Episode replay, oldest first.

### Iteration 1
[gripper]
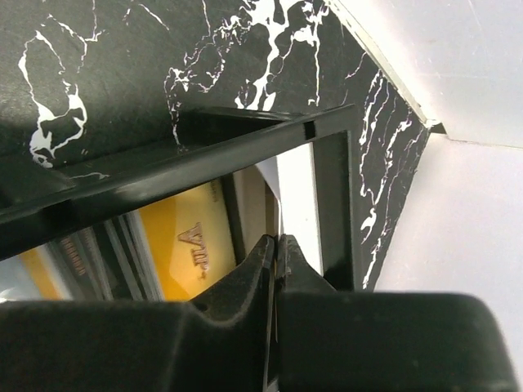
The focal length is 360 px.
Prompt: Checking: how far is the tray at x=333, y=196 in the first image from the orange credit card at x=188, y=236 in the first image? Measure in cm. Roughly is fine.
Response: 8


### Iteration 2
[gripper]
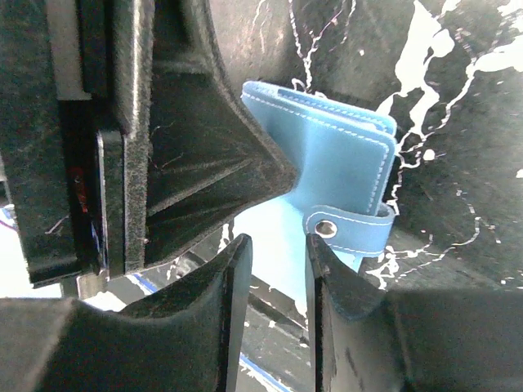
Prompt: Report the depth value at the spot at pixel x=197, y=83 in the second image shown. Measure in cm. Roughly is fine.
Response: 10


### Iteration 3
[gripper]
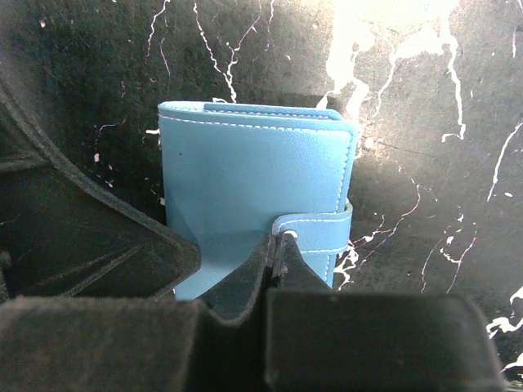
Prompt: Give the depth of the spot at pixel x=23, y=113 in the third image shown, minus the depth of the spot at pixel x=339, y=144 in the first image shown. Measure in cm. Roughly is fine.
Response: -7

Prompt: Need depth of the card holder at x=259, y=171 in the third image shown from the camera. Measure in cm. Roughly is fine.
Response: 14

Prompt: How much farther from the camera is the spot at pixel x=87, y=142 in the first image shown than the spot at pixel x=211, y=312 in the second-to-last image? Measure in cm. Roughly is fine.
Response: 8

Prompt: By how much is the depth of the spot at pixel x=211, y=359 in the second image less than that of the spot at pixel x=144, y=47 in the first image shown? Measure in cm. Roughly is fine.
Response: 8

